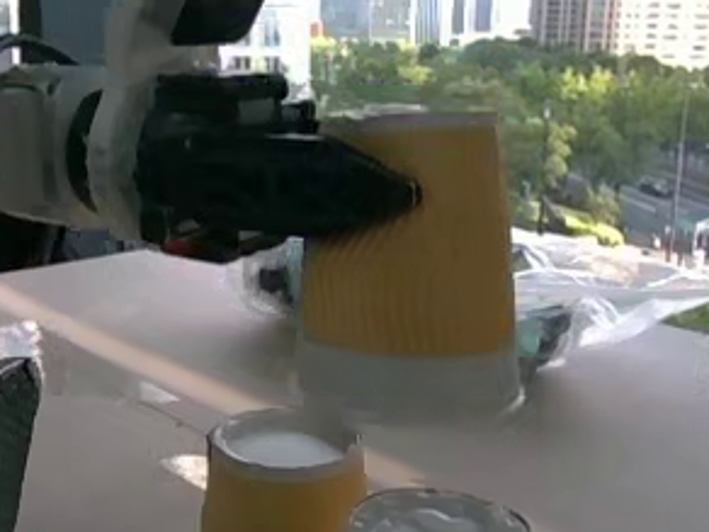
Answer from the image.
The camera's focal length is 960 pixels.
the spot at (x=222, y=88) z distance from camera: 12.2 inches
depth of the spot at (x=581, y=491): 19.0 inches
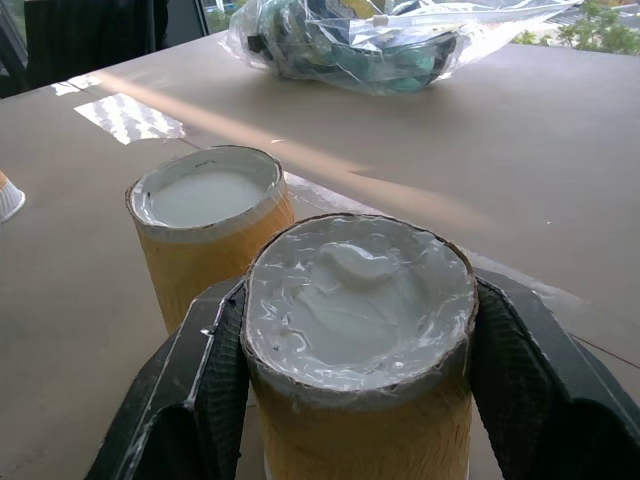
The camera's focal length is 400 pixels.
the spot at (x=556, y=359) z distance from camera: 2.4 inches
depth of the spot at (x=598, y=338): 6.5 inches
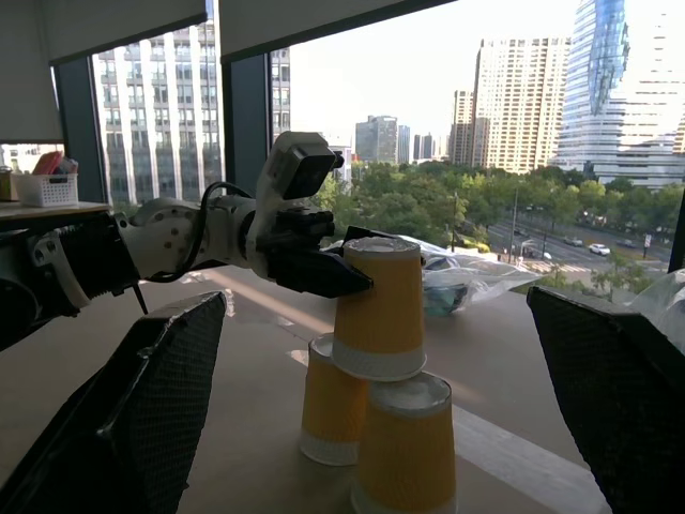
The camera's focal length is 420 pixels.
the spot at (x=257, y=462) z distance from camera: 12.8 inches
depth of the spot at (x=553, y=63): 35.5 inches
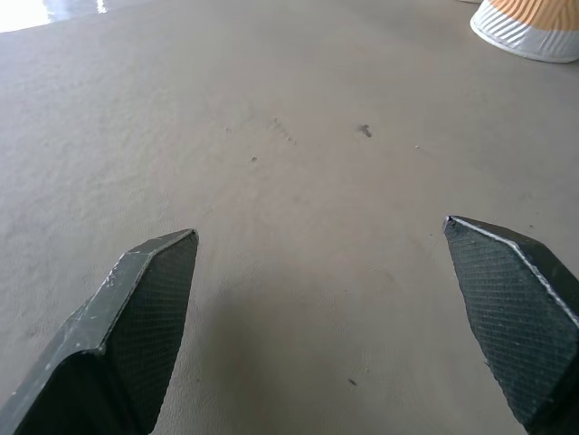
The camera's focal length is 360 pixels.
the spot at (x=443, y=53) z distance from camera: 8.8 inches
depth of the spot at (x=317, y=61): 7.9 inches
